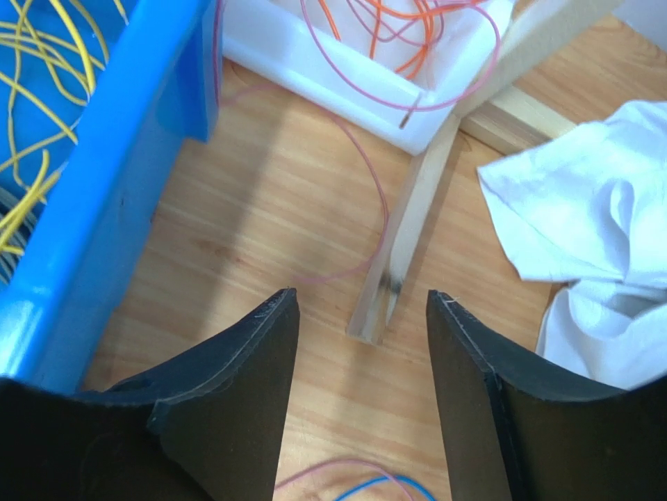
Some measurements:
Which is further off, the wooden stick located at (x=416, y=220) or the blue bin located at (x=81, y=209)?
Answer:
wooden stick
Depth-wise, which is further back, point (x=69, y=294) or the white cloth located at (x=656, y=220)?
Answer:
white cloth located at (x=656, y=220)
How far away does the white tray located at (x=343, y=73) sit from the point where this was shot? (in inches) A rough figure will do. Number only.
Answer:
8
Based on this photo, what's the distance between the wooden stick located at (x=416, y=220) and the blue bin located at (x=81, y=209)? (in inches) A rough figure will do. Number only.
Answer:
6
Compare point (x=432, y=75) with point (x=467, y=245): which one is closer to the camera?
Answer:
point (x=432, y=75)
